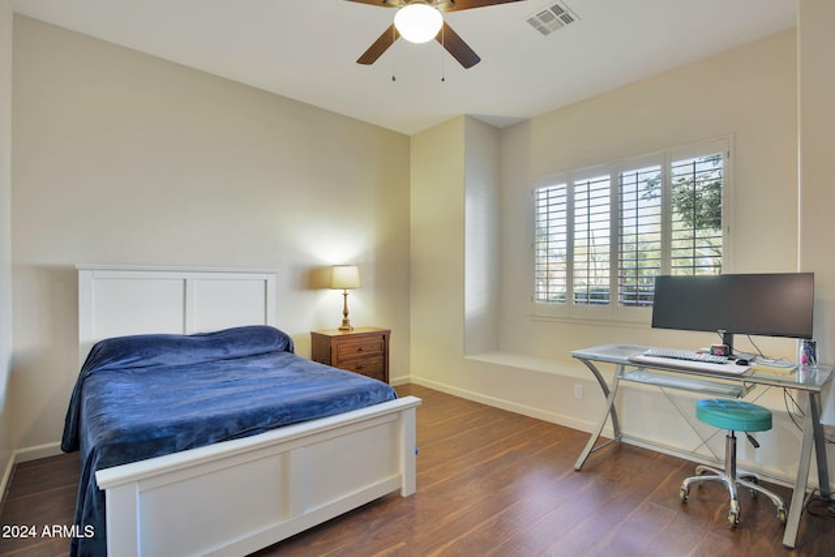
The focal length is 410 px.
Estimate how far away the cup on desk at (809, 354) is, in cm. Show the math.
Edge pixels: (807, 339), (807, 365)
True span ≈ 14.6 cm
Apparent span = 365 − 339 = 26 px
Depth = focal length × true span / apparent span = 410 × 14.6 / 26 = 230.2 cm
